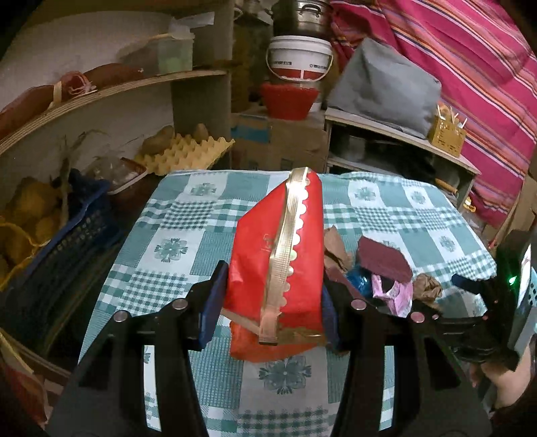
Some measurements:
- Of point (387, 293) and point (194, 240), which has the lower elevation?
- point (194, 240)
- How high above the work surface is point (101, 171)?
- 34 millimetres
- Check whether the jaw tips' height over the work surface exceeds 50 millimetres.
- yes
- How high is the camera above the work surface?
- 209 millimetres
